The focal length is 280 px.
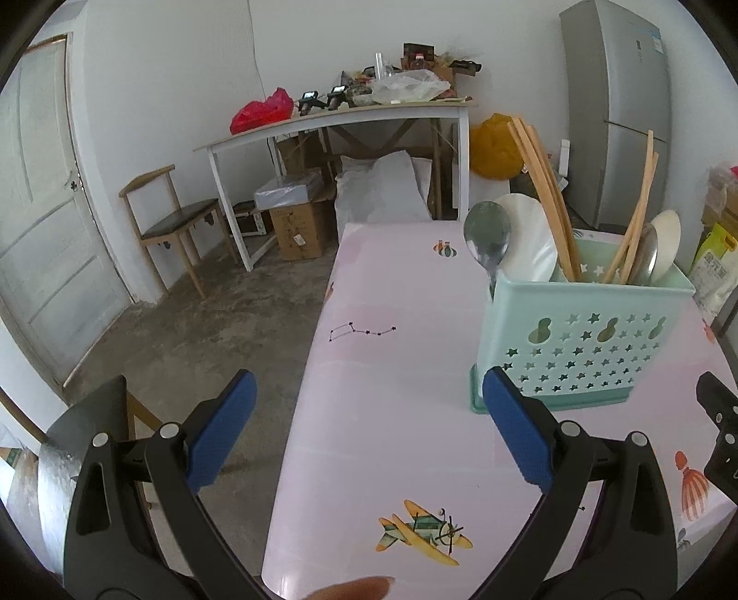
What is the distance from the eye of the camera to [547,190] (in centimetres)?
15.1

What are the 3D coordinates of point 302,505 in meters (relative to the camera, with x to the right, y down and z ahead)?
(-0.055, 0.169, 0.175)

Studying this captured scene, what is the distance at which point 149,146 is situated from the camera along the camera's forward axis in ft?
3.573

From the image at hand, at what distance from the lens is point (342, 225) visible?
1.448 meters

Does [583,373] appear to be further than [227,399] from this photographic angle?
Yes

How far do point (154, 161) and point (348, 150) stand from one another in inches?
53.95

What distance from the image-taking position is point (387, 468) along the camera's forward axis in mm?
197

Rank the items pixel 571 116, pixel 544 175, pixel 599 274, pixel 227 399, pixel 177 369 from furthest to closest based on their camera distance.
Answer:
pixel 571 116
pixel 177 369
pixel 599 274
pixel 544 175
pixel 227 399

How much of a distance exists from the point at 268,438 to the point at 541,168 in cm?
85.2

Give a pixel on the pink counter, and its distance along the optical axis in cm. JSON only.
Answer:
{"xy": [392, 369], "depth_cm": 27.8}

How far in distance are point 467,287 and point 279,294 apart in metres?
1.033

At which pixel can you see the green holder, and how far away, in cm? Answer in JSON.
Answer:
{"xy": [581, 342], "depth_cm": 15.8}

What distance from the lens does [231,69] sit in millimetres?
1495

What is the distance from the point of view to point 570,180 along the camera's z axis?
1.596 m

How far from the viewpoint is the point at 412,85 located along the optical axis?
788mm

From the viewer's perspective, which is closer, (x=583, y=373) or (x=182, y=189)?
(x=583, y=373)

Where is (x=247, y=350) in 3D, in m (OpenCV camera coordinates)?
(-0.465, 0.214, 0.989)

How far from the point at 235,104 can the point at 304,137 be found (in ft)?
2.593

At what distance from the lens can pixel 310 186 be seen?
1.269 meters
